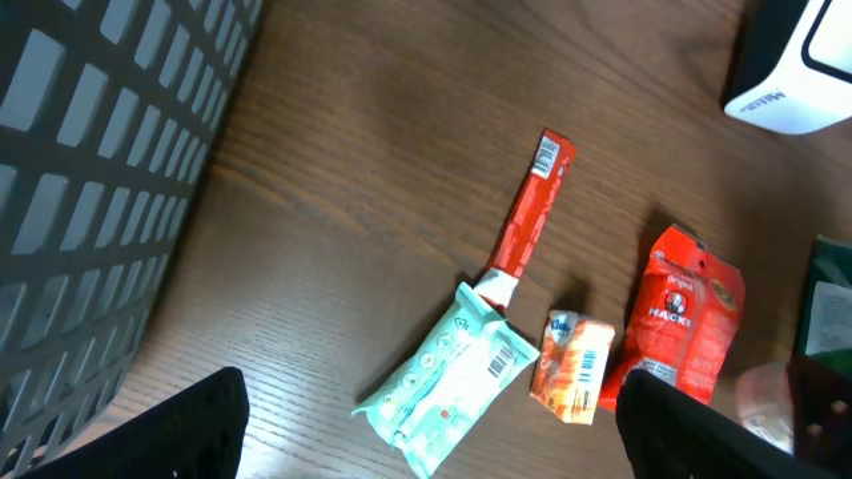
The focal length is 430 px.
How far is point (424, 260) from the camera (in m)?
0.343
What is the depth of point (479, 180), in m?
0.350
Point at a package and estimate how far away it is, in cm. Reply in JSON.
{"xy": [684, 318], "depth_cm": 33.1}
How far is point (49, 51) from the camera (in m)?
0.115
